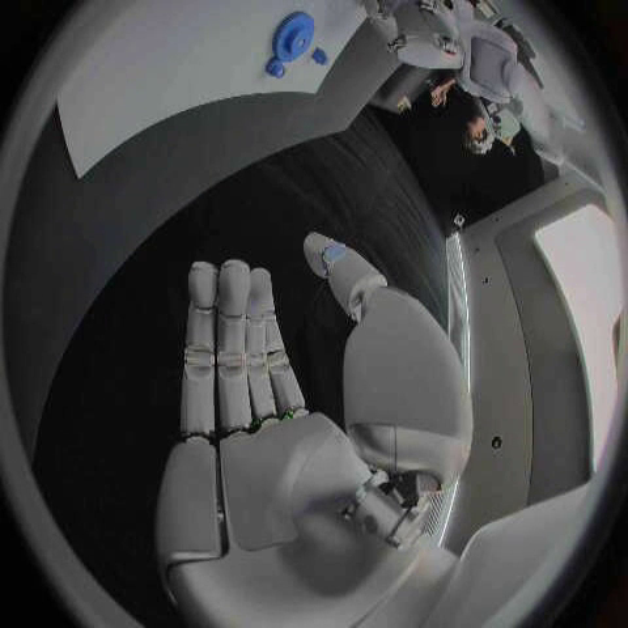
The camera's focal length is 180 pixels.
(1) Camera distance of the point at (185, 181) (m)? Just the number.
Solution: 0.192
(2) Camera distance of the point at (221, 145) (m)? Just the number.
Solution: 0.203
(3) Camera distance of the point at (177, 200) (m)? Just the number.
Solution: 0.204
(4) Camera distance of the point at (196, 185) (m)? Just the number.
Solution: 0.223
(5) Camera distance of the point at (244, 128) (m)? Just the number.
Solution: 0.212
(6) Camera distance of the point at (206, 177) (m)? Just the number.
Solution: 0.230
